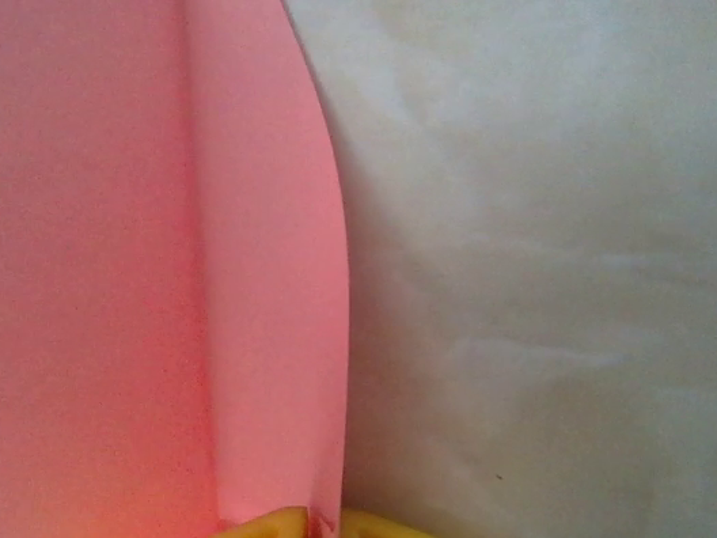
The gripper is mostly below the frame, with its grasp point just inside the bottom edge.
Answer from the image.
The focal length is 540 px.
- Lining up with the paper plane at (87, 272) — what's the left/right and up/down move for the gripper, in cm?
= 4.1 to the left, 4.1 up
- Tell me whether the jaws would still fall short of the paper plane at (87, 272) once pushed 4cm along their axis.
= no
